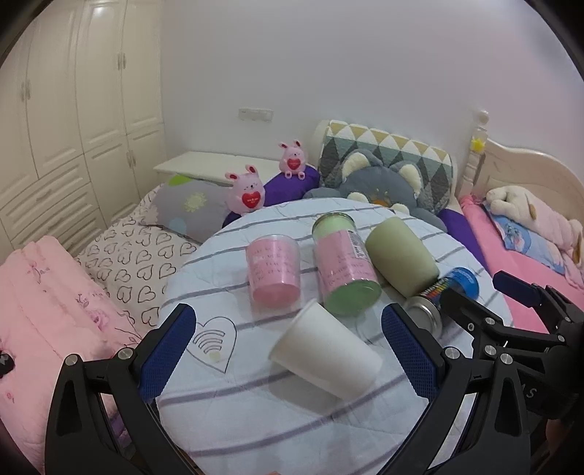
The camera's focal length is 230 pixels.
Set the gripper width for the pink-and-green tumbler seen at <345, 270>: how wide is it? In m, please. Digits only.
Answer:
0.062
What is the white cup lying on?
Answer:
It is lying on a surface covered with a white, patterned cloth.
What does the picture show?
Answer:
Several cups and a can sit on a white patterned cloth in a bedroom with plush toys, pillows and pink bedding, with black gripper fingers with blue pads in front.
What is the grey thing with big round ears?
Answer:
It looks like a grey plush toy or animal-shaped cushion.
